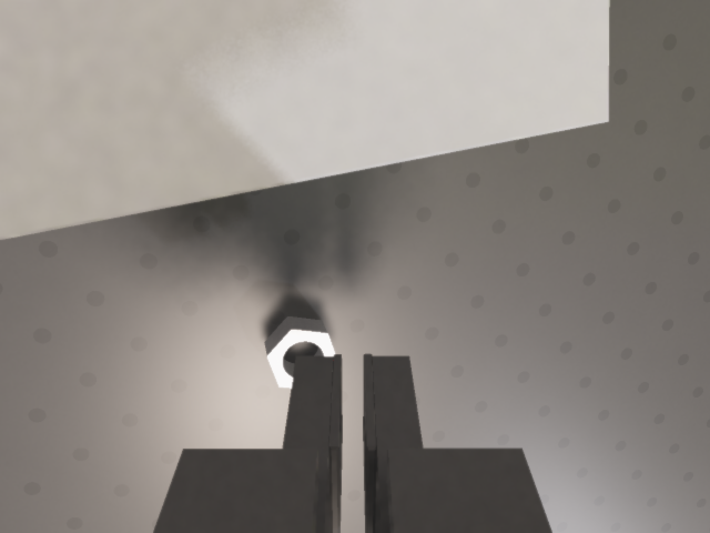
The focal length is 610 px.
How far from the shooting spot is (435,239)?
0.13 metres

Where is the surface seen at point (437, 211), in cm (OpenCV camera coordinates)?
(1.7, -1.1, 12.5)

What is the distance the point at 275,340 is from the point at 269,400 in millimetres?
17

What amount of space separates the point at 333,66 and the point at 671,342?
0.13m

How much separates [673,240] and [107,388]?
129 mm

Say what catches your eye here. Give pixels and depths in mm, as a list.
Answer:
- nut (290, 335): 119 mm

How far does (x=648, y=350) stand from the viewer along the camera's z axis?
0.15 meters

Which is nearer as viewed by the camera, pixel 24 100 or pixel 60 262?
pixel 24 100

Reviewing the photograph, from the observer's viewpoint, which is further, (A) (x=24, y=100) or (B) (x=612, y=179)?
(B) (x=612, y=179)

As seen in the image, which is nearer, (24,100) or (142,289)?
(24,100)

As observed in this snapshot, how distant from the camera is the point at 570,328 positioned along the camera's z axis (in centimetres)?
14.3

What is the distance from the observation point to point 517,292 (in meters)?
0.14

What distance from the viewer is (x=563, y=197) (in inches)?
5.14

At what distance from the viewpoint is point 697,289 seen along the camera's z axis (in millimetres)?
147

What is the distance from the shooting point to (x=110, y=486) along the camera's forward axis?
0.13m

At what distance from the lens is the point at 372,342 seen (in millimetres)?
132

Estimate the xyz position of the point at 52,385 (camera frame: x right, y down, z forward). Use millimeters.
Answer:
(-59, 23, 119)

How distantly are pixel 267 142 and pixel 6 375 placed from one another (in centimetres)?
8.6
